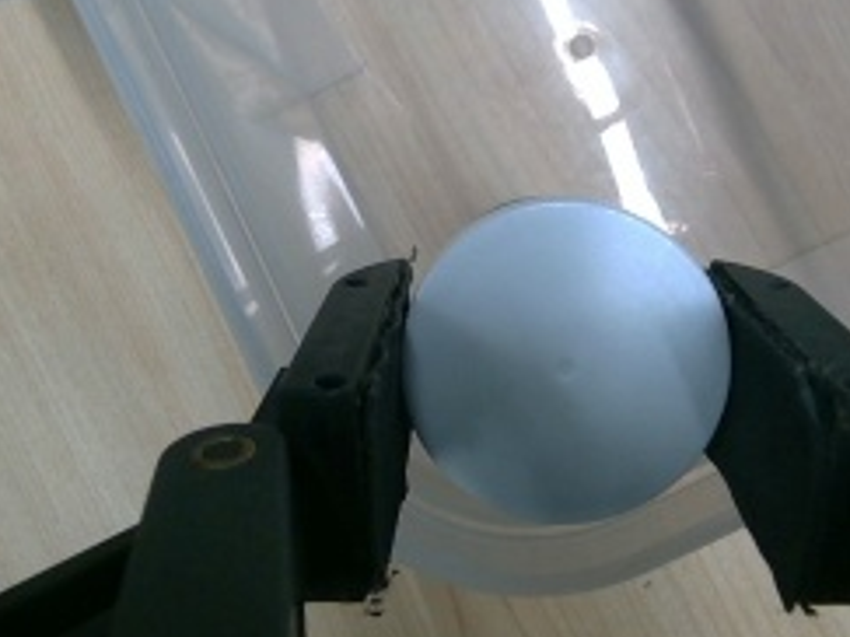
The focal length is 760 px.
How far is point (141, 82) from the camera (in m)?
0.193
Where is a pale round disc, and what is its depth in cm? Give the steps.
Pixel: (564, 362)
Endpoints: (407, 362), (729, 362)
Span in pixels = 729 - 407 = 322 px
Real span ≈ 3.7 cm
Depth = focal length * real span / span in pixels = 760 * 3.7 / 322 = 8.7 cm
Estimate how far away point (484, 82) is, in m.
0.193
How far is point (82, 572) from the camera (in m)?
0.063
